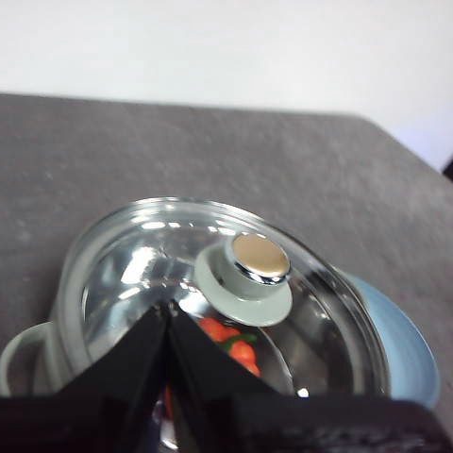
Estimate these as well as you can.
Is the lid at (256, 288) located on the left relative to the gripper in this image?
no
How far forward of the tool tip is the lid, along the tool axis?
Looks like 11.8 cm.
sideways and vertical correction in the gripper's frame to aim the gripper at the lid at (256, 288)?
Move the gripper 5.6 cm right and 5.6 cm down.
